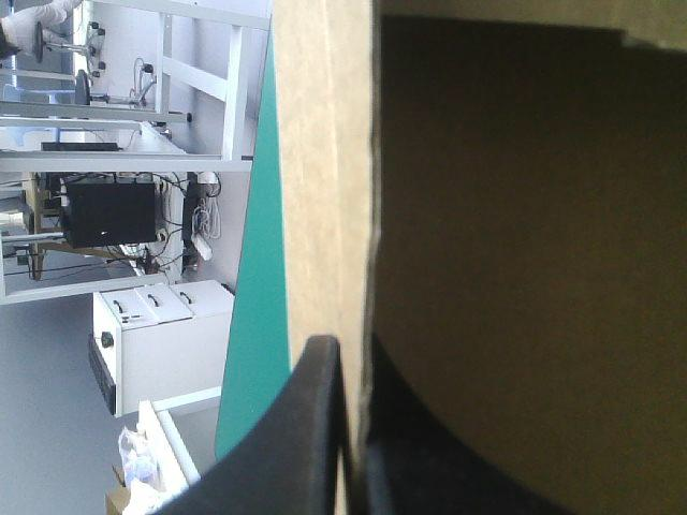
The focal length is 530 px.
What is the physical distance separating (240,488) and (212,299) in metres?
3.48

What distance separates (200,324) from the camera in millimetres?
3212

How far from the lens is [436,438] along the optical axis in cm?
7.5

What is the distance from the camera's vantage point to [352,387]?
3.80 inches

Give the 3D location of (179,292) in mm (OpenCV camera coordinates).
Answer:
(-1045, 405, 3487)

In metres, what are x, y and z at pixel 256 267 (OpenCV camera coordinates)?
(-0.101, 0.045, 0.643)

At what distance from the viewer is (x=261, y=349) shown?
2.150 ft

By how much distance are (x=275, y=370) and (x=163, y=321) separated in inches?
105.53

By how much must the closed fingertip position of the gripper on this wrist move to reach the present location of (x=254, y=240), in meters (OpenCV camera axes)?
(-0.103, -0.019, 0.514)

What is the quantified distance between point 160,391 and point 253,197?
2.91 meters

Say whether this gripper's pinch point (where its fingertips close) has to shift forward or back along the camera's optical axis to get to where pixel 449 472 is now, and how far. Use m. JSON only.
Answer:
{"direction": "back", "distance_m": 0.054}

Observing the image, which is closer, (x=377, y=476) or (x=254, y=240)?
(x=377, y=476)

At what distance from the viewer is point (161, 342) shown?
3.11 meters

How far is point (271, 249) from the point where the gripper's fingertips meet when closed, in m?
0.49

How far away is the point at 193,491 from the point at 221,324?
3.34 m

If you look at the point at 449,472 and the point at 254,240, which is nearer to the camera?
the point at 449,472

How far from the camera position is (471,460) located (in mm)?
69

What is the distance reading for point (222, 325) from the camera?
3.29m

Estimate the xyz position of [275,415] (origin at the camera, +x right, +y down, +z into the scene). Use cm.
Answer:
(-1.0, 2.9, 8.3)

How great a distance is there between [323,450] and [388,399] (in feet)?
0.06

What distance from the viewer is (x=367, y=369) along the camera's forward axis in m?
0.10

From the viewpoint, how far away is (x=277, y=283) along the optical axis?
59.9 cm
